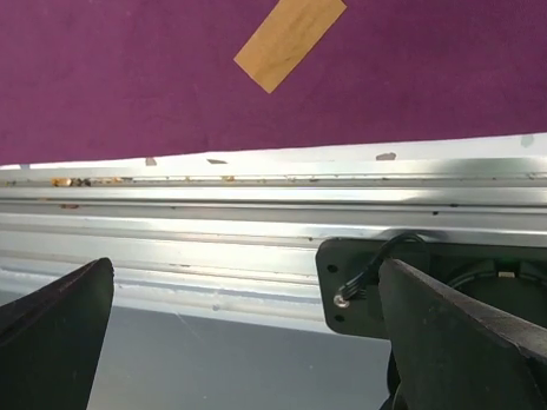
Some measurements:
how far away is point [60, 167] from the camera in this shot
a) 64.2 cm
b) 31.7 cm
b) 31.7 cm
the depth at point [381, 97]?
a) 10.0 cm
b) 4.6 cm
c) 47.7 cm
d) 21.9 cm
d) 21.9 cm
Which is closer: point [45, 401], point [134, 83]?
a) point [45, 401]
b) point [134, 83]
a) point [45, 401]
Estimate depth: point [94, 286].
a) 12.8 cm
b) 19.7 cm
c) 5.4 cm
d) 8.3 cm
a) 12.8 cm
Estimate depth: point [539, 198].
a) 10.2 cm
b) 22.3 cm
b) 22.3 cm
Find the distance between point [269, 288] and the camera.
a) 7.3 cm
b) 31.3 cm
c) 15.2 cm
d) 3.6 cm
b) 31.3 cm
